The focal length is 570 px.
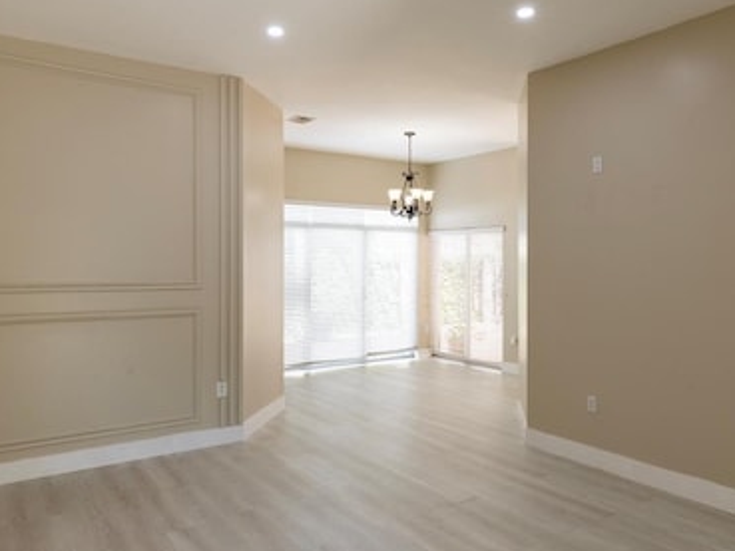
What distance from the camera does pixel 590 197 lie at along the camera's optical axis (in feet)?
13.5

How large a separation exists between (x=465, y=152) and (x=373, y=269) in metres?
2.09

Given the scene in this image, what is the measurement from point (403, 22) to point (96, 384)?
327cm

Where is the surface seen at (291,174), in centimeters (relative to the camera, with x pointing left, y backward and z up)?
(100, -747, 133)

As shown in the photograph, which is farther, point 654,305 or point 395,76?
point 395,76

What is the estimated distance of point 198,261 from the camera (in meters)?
4.51

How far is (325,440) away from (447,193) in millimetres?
4911

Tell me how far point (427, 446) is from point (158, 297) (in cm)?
240

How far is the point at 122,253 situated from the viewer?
4174 millimetres

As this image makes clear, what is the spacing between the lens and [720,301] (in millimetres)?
3378

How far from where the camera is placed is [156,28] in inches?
146

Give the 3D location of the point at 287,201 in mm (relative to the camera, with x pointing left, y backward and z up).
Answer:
(1043, -7407, 952)

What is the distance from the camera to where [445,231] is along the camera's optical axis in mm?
8581

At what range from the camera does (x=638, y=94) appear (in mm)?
3798

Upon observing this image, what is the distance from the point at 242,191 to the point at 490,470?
293 cm

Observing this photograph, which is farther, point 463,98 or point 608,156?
point 463,98

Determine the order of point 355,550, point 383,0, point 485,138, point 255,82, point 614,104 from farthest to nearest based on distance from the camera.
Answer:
point 485,138, point 255,82, point 614,104, point 383,0, point 355,550

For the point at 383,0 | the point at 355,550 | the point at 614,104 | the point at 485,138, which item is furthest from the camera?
the point at 485,138

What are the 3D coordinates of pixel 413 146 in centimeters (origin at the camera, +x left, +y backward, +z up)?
(-60, -747, 168)

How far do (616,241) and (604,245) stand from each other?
9 cm

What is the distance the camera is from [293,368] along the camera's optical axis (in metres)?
7.53

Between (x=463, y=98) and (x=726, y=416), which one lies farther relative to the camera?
(x=463, y=98)

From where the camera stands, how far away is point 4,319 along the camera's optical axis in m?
3.74
